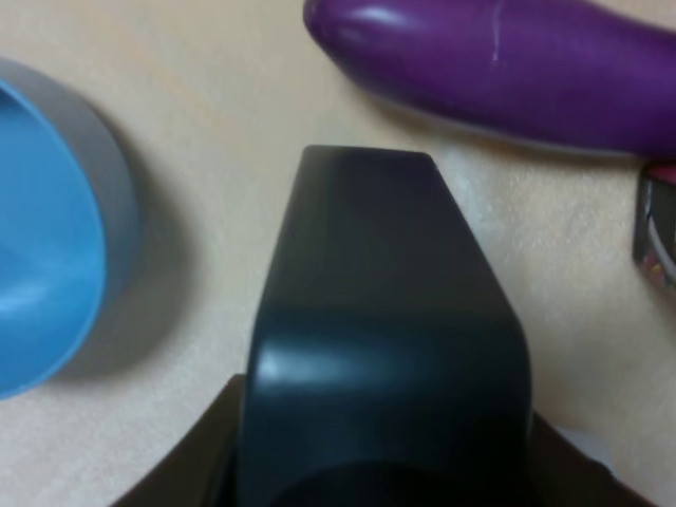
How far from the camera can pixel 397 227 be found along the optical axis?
10.9 cm

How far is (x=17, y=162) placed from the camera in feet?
0.77

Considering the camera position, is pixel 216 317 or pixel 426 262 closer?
pixel 426 262

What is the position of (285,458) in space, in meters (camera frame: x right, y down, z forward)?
(-0.007, 0.025, 0.079)

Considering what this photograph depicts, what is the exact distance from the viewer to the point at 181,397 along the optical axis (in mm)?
269

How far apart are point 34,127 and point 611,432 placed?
10.03 inches

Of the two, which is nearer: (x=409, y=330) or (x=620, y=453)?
(x=409, y=330)

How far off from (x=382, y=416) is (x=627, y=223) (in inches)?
7.84

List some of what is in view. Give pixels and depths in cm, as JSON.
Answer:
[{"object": "purple eggplant", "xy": [507, 62], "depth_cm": 18.1}]

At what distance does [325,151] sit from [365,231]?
59 millimetres

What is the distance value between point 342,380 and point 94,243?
19.4cm

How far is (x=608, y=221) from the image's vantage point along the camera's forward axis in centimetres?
24.5

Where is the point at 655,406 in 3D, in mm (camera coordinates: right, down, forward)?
(129, 62, 266)

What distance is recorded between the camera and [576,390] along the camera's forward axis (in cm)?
26.5

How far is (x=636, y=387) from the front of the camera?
264mm

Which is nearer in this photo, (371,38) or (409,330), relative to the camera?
(409,330)

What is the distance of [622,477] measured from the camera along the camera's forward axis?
10.89 inches

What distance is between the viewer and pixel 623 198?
242 millimetres
